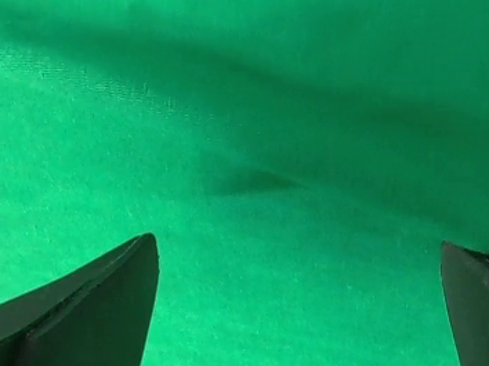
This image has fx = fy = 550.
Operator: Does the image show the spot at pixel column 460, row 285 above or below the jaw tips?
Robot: below
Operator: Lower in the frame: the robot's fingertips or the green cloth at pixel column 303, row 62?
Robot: the robot's fingertips
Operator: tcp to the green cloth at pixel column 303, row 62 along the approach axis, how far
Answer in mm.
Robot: 23 millimeters
